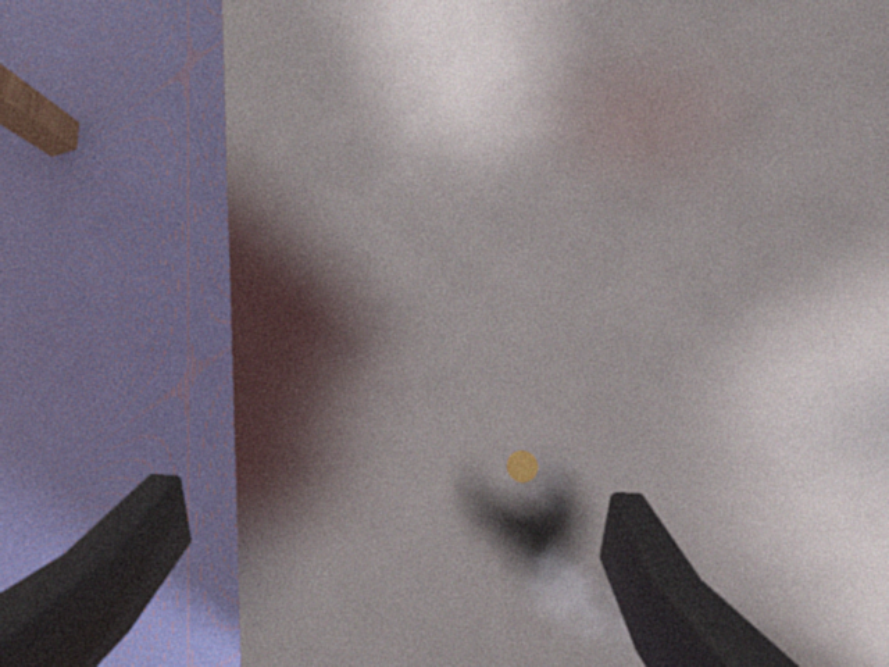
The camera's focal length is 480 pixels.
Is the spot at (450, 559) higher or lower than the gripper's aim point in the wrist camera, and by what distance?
Down: 18.6 centimeters.
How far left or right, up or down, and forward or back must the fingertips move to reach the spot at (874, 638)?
Right: 27.5 centimeters, down: 18.6 centimeters and forward: 11.6 centimeters.
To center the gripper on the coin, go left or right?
Right.
